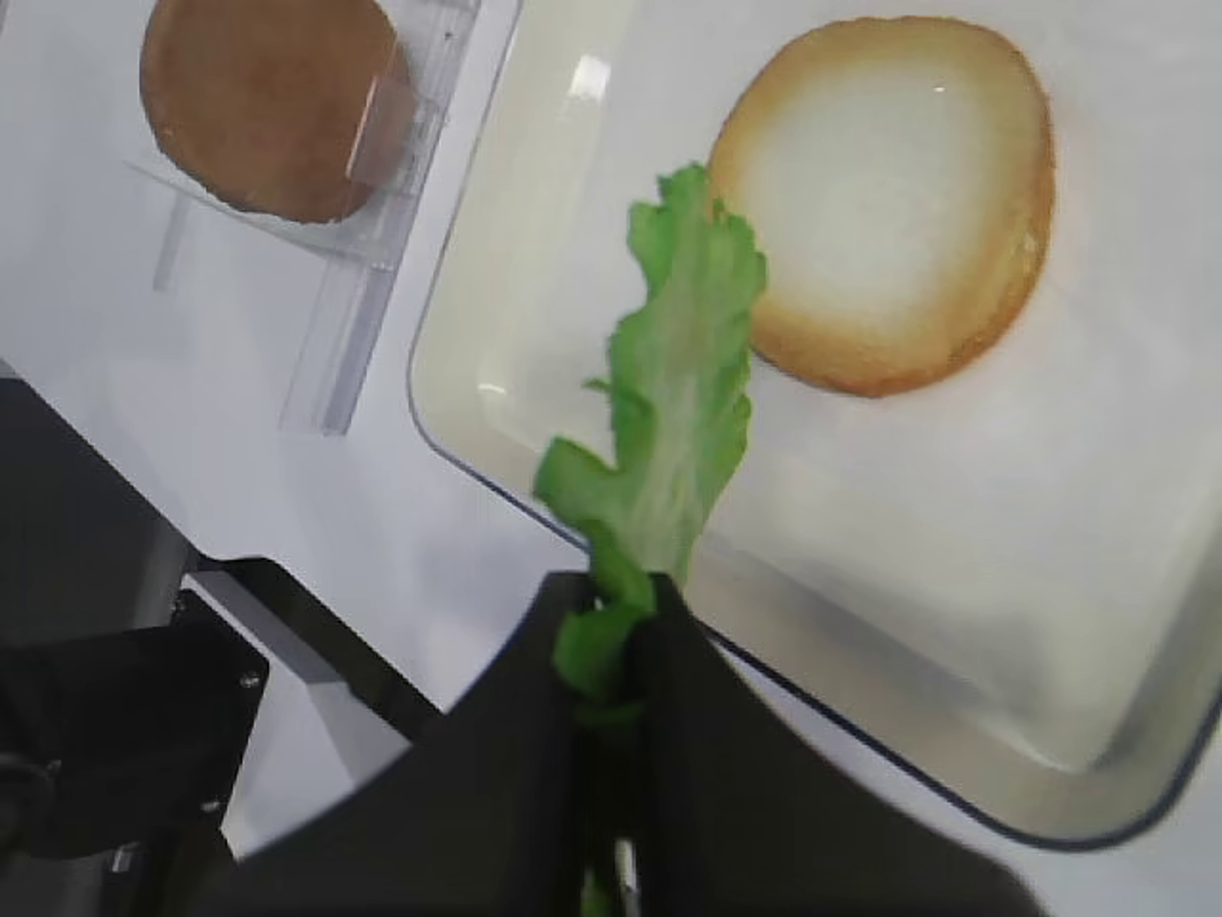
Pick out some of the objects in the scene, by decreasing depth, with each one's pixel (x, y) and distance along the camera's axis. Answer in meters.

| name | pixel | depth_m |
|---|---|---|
| clear plastic holder | [394, 144] | 0.360 |
| brown round patty | [262, 104] | 0.324 |
| bread bun | [894, 178] | 0.234 |
| white tray | [1003, 572] | 0.230 |

